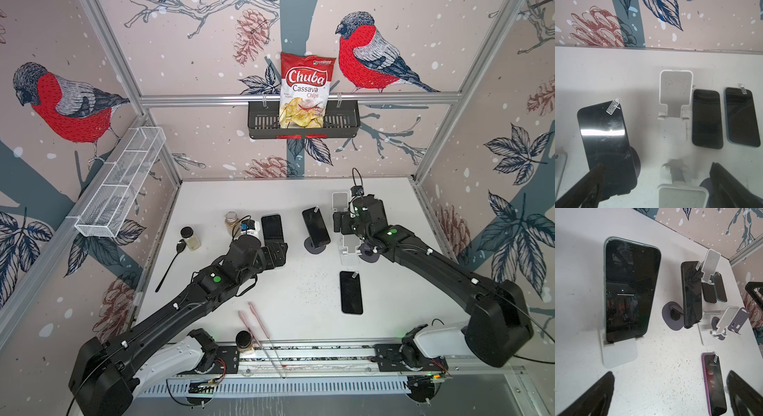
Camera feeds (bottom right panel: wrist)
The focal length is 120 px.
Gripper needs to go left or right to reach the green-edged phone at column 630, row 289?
left

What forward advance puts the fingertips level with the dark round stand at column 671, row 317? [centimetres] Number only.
24

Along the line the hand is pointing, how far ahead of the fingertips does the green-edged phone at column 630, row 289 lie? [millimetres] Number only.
96

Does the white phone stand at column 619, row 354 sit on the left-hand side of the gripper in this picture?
Yep.

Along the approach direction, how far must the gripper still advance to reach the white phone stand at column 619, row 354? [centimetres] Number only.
11

